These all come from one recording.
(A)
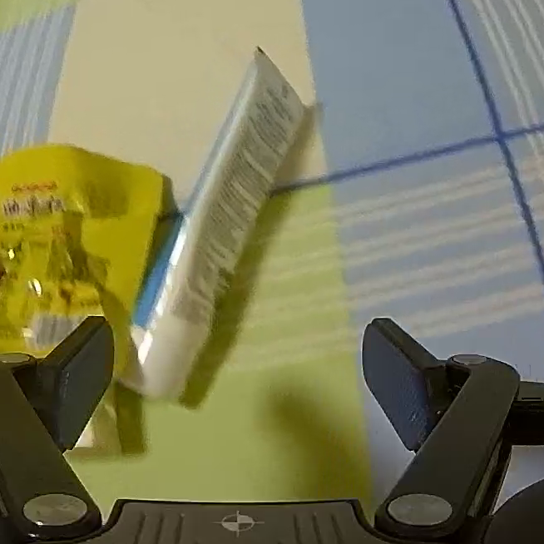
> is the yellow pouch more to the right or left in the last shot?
left
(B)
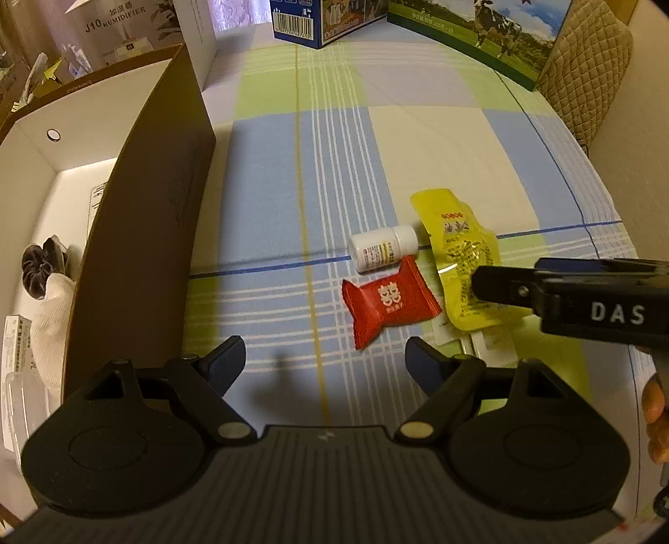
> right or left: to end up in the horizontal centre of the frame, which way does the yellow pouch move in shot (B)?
left
